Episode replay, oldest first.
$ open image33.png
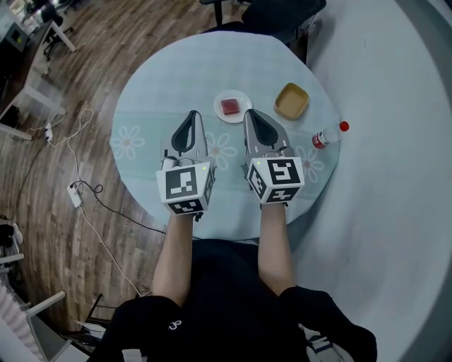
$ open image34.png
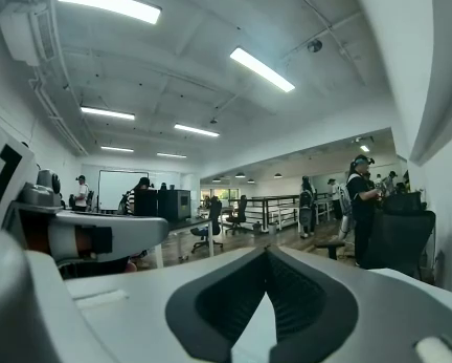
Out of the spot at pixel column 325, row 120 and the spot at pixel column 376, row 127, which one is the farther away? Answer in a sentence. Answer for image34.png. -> Between the spot at pixel column 376, row 127 and the spot at pixel column 325, row 120, the one that lies farther from the camera is the spot at pixel column 325, row 120.
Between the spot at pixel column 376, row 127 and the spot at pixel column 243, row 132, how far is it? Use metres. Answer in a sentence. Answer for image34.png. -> Taking depth into account, the spot at pixel column 243, row 132 and the spot at pixel column 376, row 127 are 3.52 m apart.
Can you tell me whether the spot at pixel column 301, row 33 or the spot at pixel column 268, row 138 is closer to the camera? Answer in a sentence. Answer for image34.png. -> Measured from the camera, the closer of the spot at pixel column 301, row 33 and the spot at pixel column 268, row 138 is the spot at pixel column 301, row 33.
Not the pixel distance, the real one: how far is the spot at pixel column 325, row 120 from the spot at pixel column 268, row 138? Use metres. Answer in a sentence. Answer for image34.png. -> The real-world distance between the spot at pixel column 325, row 120 and the spot at pixel column 268, row 138 is approximately 1.56 m.
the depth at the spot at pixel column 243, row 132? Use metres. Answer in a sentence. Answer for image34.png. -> The spot at pixel column 243, row 132 appears at a camera distance of 4.62 m.
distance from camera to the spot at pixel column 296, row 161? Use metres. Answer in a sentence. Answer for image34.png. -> The spot at pixel column 296, row 161 lies at roughly 4.30 m from the camera.
